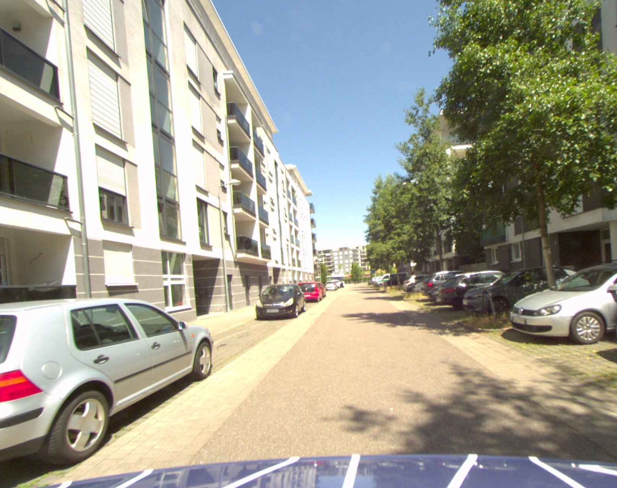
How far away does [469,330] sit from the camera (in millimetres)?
8517

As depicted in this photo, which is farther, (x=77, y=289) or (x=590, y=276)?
(x=77, y=289)

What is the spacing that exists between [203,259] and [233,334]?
9.23m

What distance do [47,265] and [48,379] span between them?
823 cm

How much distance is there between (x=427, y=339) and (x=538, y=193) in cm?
493

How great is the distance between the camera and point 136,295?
12378 millimetres

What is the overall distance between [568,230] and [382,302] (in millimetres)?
10464

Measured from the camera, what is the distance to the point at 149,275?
43.5 feet

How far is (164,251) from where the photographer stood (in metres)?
14.4

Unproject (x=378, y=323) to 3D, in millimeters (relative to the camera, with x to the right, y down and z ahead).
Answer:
(2575, 2828, 11865)

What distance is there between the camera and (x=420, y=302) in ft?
60.8

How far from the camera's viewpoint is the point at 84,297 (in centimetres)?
1003

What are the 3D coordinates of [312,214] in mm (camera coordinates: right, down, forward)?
(1379, -5451, 67901)

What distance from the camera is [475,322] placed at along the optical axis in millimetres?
9051

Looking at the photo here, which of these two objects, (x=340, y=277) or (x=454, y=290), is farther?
(x=340, y=277)

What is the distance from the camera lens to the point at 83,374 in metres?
3.47

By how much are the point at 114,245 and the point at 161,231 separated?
4.87m

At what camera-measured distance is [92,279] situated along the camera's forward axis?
10.6m

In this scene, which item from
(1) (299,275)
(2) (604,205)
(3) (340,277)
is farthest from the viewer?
(3) (340,277)

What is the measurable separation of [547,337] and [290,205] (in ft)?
135

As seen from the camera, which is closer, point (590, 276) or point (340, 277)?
point (590, 276)

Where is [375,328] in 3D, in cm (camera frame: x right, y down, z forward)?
(221, 272, 1067)

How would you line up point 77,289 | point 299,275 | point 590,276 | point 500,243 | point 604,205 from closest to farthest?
point 590,276 → point 604,205 → point 77,289 → point 500,243 → point 299,275
